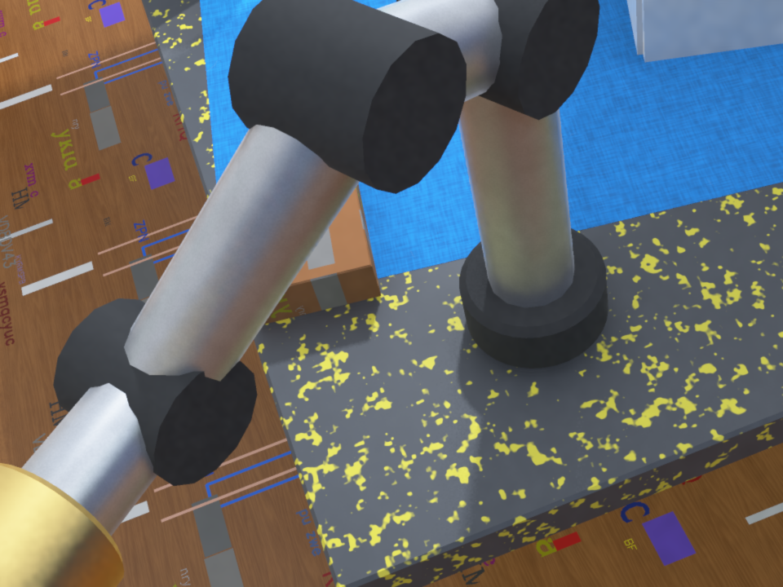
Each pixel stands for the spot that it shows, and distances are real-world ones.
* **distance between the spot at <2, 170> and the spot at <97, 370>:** 1308 millimetres
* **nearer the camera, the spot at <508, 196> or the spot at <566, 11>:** The spot at <566, 11>
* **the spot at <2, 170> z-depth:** 1702 millimetres
